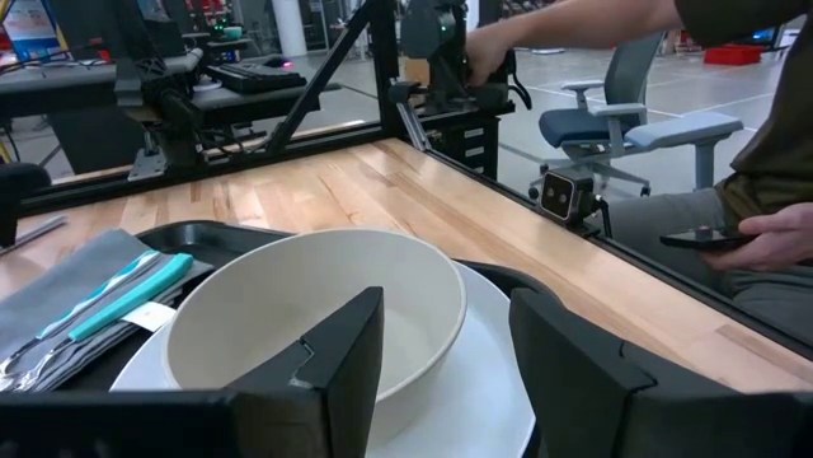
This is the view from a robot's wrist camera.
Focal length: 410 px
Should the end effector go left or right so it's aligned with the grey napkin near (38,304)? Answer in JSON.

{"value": "left"}

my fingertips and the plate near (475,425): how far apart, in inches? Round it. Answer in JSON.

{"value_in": 6}

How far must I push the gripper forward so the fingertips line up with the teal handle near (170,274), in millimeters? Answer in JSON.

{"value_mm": 242}

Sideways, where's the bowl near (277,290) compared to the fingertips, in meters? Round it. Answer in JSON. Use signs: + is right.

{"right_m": -0.11}

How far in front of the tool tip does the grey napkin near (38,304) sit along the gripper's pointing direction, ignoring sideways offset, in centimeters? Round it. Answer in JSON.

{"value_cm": 23}

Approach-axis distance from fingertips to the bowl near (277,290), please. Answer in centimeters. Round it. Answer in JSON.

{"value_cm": 18}

